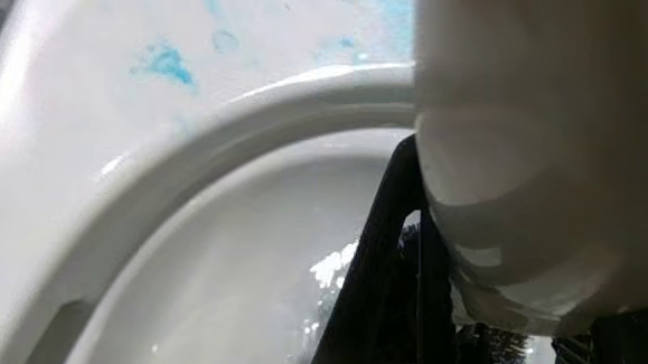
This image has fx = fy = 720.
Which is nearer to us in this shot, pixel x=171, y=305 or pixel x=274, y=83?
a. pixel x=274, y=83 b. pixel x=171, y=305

a

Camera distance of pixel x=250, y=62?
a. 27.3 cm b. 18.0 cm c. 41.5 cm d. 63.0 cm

a

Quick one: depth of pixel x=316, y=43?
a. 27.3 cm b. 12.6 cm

a

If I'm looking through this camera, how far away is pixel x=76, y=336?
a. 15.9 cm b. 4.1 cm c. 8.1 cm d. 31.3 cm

d

